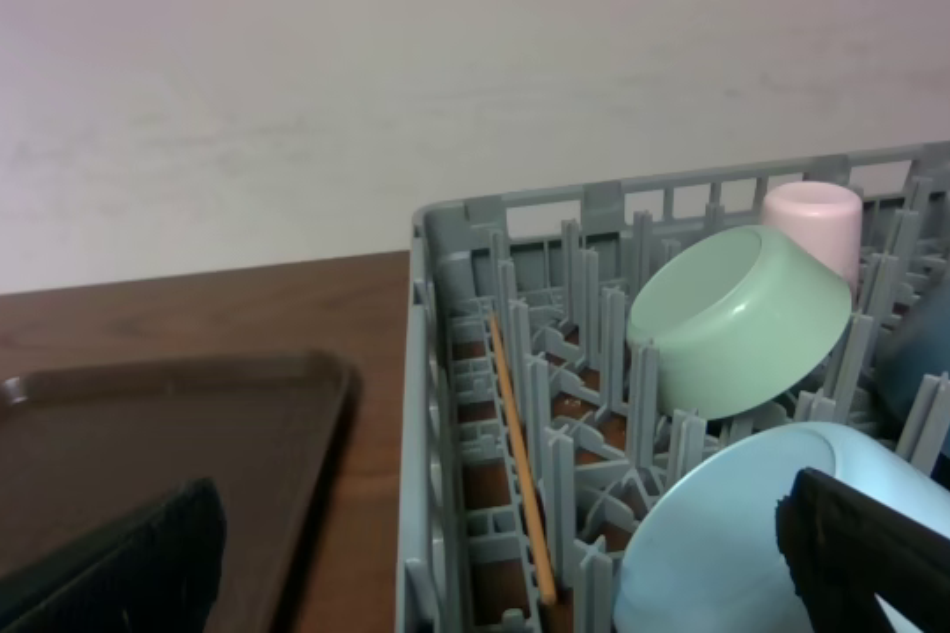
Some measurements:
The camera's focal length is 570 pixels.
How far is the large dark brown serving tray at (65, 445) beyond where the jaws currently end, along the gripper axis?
25.4 centimeters.
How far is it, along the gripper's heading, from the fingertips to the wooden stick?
19.0 centimeters.
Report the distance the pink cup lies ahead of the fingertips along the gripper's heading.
27.6 centimeters.
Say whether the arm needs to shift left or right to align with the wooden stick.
Right.
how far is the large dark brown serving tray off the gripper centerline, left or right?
Left: 30.6 centimeters.
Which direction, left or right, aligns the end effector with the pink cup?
Right.
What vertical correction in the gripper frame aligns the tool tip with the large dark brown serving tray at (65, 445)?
Down: 18.2 centimeters.
